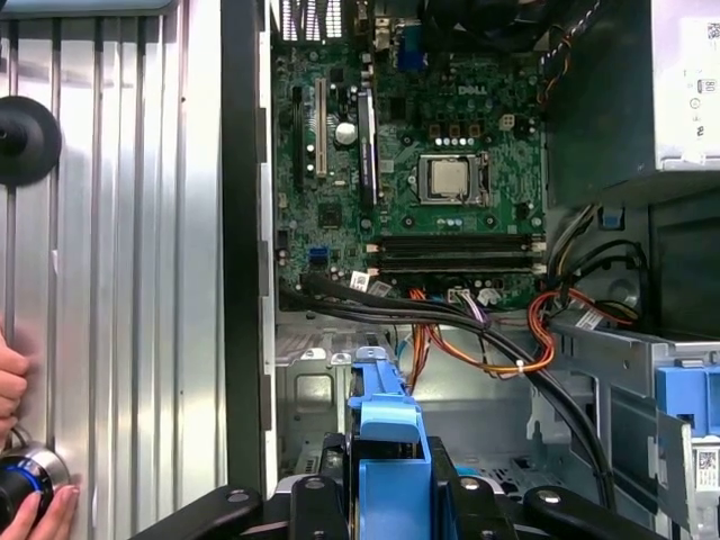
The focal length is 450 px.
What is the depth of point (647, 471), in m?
0.271
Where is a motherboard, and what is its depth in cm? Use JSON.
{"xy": [408, 160], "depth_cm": 40.7}
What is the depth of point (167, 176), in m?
0.419
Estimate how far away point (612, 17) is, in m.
0.310
